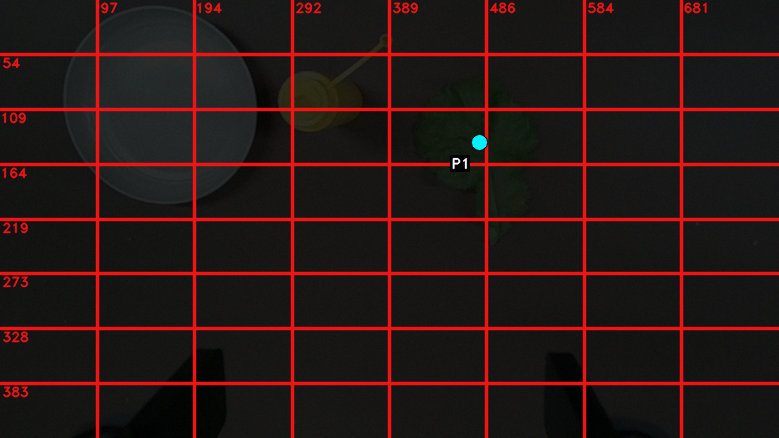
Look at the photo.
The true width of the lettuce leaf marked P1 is 0.143 m.
